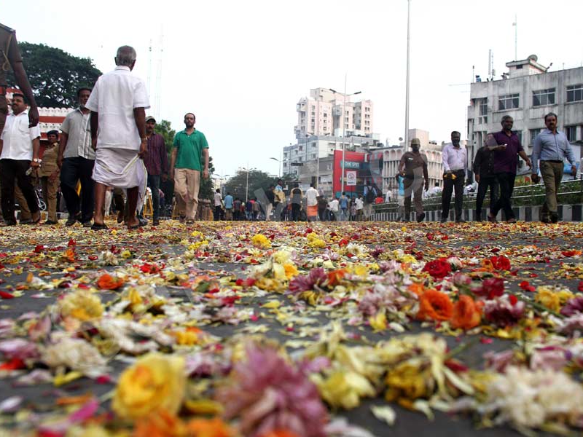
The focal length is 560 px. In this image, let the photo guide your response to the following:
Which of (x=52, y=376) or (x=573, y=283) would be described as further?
(x=573, y=283)

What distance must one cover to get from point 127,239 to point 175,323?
4.74 metres

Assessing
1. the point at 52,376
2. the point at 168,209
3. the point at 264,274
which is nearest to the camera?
the point at 52,376

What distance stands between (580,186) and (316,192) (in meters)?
11.8

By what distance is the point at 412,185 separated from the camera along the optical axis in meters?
14.8

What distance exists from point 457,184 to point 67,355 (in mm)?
12338

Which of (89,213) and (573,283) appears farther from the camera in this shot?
(89,213)

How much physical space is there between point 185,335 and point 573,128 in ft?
169

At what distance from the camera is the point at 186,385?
1.26 m

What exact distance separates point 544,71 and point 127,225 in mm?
55192

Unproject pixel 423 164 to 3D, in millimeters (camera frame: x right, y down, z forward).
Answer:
(3374, -1373, 14390)

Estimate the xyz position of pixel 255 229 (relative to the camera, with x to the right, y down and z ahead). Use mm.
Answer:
(-635, 200, 9970)

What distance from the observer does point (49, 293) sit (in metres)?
2.87

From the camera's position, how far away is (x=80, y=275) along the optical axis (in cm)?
348

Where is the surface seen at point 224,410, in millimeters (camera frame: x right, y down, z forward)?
(-133, 383, 1127)

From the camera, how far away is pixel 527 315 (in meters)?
2.21

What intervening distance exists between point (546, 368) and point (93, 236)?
6118mm

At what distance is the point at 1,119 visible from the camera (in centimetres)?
668

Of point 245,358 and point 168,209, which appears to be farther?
point 168,209

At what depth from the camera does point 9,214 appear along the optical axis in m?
9.73

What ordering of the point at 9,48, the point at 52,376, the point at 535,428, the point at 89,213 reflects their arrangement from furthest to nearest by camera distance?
the point at 89,213 → the point at 9,48 → the point at 52,376 → the point at 535,428

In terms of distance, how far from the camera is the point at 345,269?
3168 mm

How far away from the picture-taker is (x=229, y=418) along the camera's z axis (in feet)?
3.68
